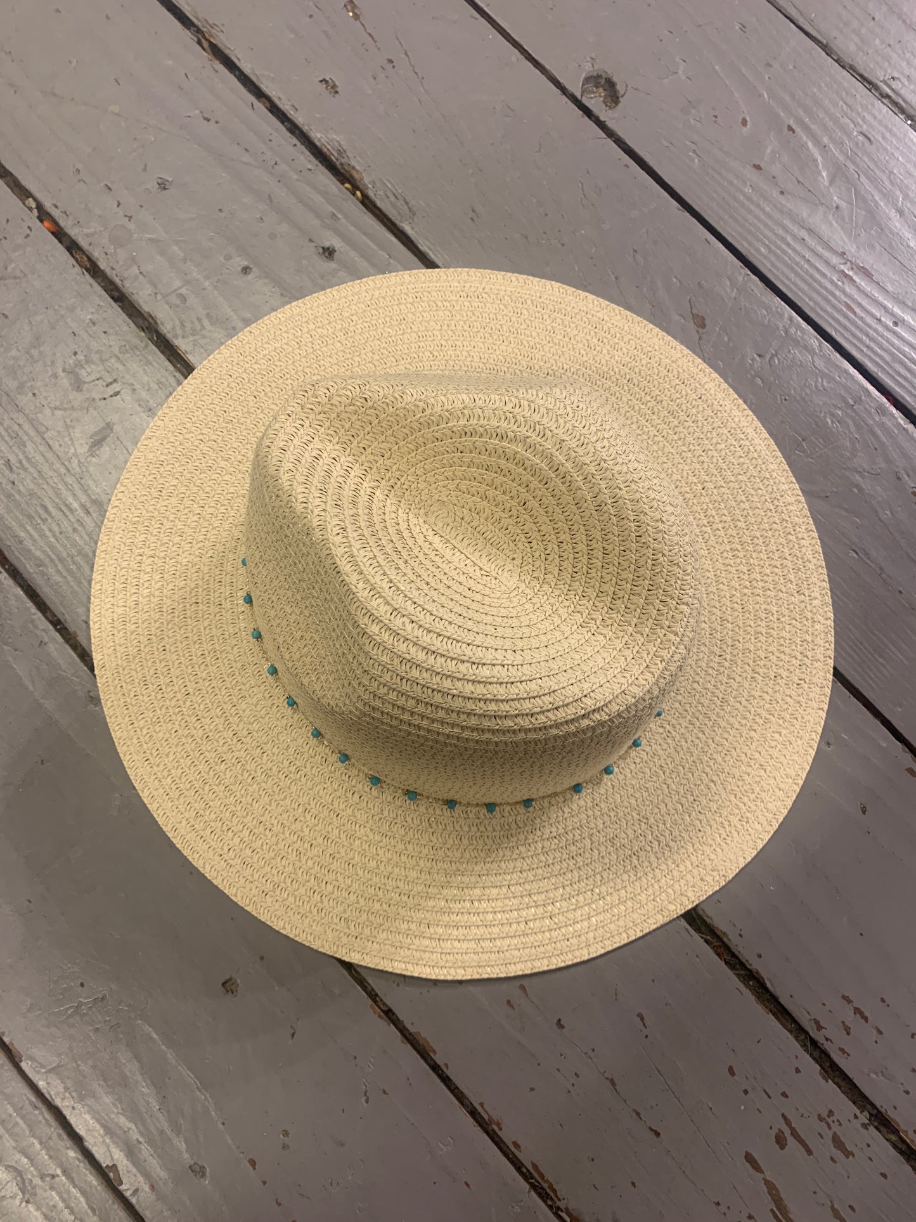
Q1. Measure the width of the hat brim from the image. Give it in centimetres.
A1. 37.1

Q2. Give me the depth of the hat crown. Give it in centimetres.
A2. 39.7

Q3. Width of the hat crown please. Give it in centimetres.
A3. 19.0

